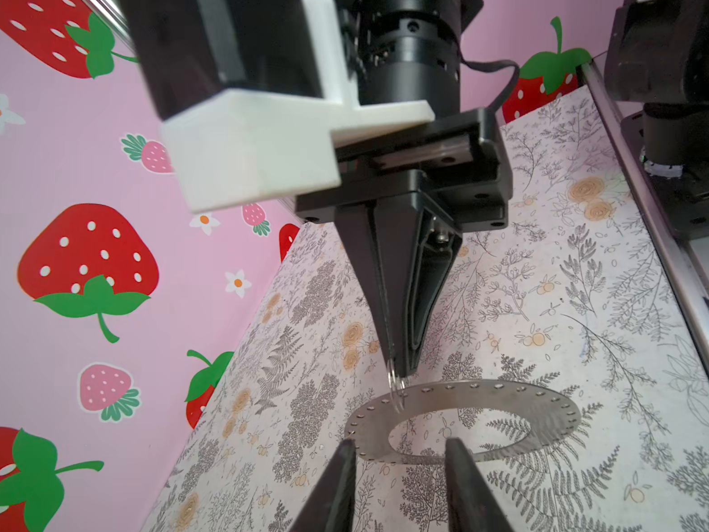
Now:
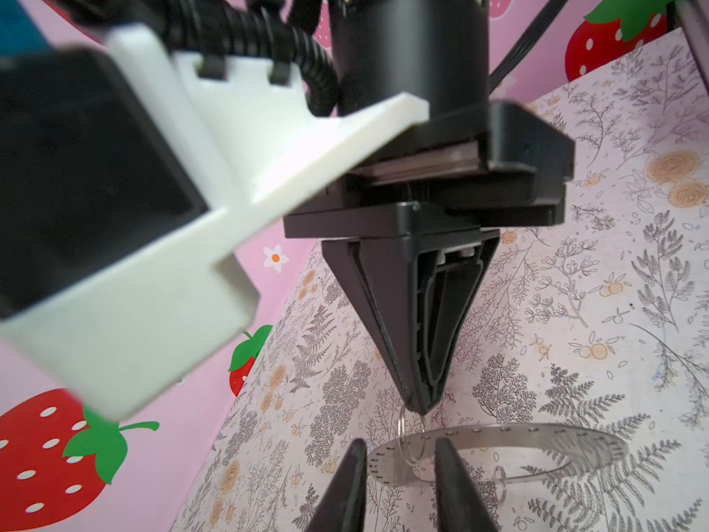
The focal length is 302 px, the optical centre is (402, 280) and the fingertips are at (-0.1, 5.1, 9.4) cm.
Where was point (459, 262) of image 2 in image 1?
[436, 248]
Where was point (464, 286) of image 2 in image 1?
[437, 273]
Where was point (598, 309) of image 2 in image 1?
[536, 305]
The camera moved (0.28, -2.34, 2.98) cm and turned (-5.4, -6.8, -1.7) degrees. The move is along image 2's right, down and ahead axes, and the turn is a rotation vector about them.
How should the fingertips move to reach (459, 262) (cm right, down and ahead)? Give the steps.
Match in image 1: (436, 248)
Lens distortion: small
Without the rotation = (436, 248) rotated by (5.4, 6.8, 1.7) degrees = (475, 219)
Parallax in y = 219 − 262 = -43 px
Pixels from centre = 219 − 280 = -61 px
Depth = (focal length × move down − pixels from centre × move ahead) ÷ parallax = (302 × (-2.34) − (-61) × 2.98) ÷ (-43) = (-706.68 − (-181.78)) ÷ (-43) = -524.9 ÷ (-43) = 12.2 cm
Right of the camera = (x − centre x) × depth ÷ focal length = (459 − 402) × 12.2 ÷ 302 = 2.3 cm
Down from the camera = (y − centre y) × depth ÷ focal length = (262 − 280) × 12.2 ÷ 302 = -0.7 cm
From the fingertips = (right, down, depth) − fingertips = (2.3, -0.7, 12.2) − (-0.1, 5.1, 9.4) = (2.4, -5.8, 2.8) cm
Would closing now pinch that exact spot? no
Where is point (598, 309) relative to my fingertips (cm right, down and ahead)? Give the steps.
Match in image 1: (536, 305)
Lens distortion: small
Without the rotation = (536, 305) rotated by (5.4, 6.8, 1.7) degrees = (580, 282)
Parallax in y = 282 − 309 = -27 px
Pixels from centre = 282 − 280 = 2 px
Depth = (focal length × move down − pixels from centre × move ahead) ÷ parallax = (302 × (-2.34) − 2 × 2.98) ÷ (-27) = (-706.68 − 5.96) ÷ (-27) = -712.64 ÷ (-27) = 26.4 cm
Right of the camera ≈ 17.2 cm
Down from the camera ≈ 2.3 cm
From the fingertips = (right, down, depth) − fingertips = (17.2, 2.3, 26.4) − (-0.1, 5.1, 9.4) = (17.3, -2.8, 17.0) cm
Would closing now pinch that exact spot? no
